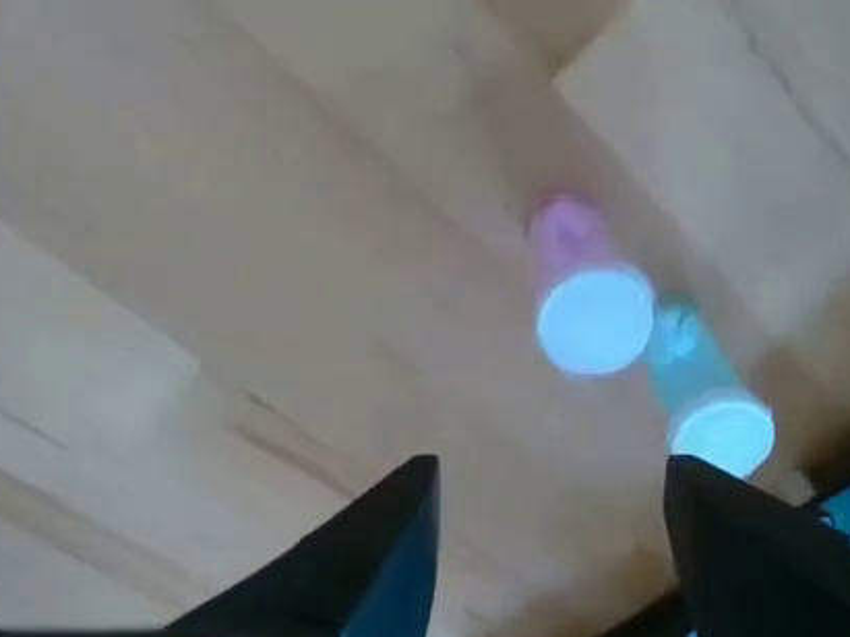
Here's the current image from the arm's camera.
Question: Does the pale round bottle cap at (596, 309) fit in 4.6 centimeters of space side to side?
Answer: yep

